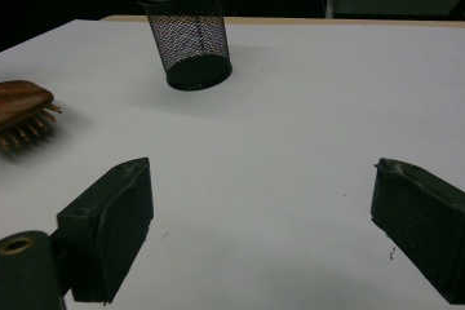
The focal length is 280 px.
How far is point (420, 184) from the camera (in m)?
0.076
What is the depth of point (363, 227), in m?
0.171
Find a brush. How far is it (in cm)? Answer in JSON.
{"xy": [3, 110], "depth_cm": 24.4}
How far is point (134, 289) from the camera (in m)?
0.161
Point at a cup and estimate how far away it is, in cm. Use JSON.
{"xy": [190, 44], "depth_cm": 29.0}
